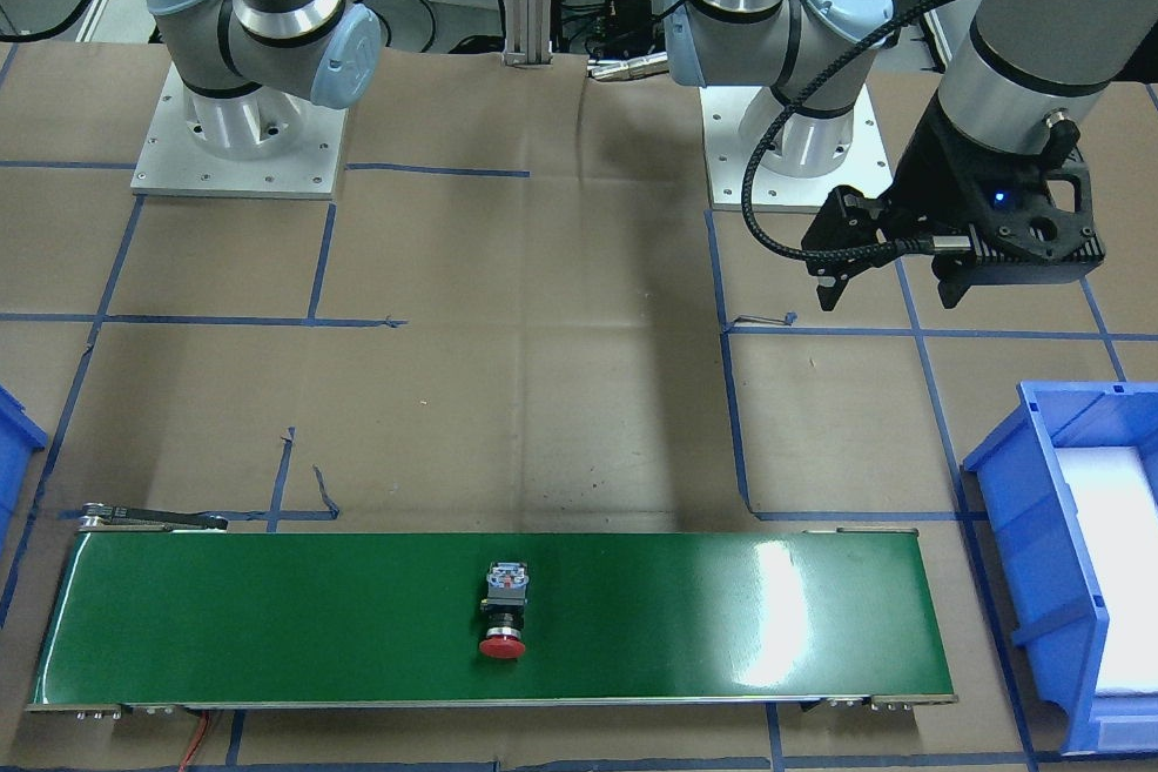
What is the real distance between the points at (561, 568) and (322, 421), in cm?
32.8
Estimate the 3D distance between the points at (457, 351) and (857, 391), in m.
0.467
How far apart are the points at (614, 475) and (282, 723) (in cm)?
39.7
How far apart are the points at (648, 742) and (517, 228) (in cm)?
62.5
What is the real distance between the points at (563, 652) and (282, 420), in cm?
41.2
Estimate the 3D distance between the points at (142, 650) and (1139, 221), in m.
1.281
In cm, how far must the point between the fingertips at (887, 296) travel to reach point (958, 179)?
16.7
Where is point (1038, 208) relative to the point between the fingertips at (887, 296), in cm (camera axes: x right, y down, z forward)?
1.6, -2.5, -17.0
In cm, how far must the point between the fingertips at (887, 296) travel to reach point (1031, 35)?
23.4
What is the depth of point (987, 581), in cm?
84.0
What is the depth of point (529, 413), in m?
0.914
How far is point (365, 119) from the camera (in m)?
1.133
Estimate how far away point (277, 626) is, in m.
0.721
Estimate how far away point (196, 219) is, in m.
1.033
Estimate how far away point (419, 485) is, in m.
0.867
